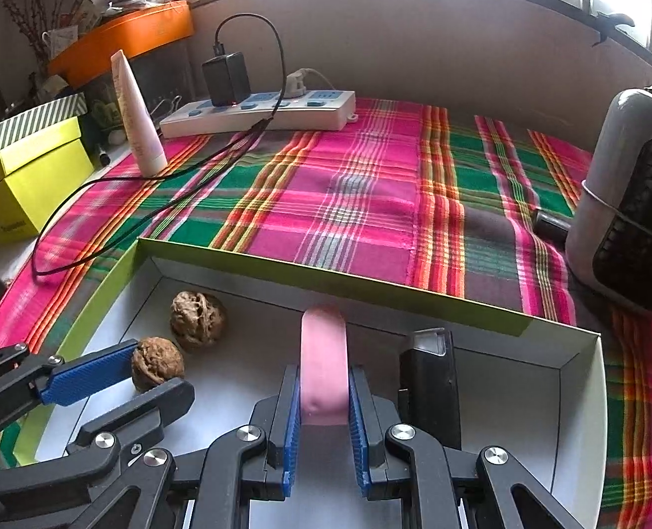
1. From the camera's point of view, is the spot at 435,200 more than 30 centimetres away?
nope
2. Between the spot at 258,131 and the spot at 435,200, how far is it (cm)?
19.1 centimetres
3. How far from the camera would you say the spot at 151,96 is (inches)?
15.9 inches
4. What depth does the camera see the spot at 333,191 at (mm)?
219 millimetres
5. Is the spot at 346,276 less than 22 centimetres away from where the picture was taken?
yep
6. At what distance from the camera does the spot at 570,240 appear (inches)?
5.8 inches
